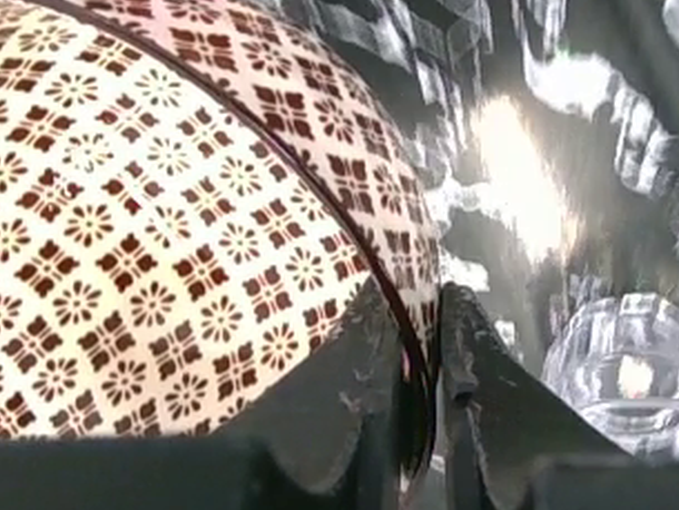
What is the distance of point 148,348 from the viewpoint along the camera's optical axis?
19.2cm

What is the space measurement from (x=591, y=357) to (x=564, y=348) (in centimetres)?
1.1

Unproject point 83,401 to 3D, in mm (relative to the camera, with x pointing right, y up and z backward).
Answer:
(-53, -30, -193)

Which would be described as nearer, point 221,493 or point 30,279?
point 221,493

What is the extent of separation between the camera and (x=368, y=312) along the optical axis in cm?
12.1

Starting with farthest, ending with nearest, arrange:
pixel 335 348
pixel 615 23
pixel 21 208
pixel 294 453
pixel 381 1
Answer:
pixel 381 1, pixel 615 23, pixel 21 208, pixel 335 348, pixel 294 453

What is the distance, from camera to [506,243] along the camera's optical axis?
341mm

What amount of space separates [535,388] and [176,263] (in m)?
0.111

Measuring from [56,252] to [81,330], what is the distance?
17mm

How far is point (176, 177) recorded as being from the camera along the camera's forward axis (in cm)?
18.1

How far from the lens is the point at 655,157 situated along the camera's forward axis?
0.312m

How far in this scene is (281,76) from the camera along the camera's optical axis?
12.3 centimetres

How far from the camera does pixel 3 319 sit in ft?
0.627

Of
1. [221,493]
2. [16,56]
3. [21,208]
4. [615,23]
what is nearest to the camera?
[221,493]

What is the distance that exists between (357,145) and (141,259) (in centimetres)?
7.9

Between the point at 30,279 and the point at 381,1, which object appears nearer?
the point at 30,279

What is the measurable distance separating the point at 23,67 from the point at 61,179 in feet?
0.085

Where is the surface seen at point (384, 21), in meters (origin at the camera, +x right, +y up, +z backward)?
(0.017, 0.088, -0.321)

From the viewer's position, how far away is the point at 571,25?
30.2cm

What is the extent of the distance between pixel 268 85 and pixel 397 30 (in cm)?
21.3

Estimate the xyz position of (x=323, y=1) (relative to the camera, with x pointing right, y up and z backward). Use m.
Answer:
(-0.006, 0.096, -0.324)

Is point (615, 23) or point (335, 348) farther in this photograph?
point (615, 23)

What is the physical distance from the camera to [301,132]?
0.117 m
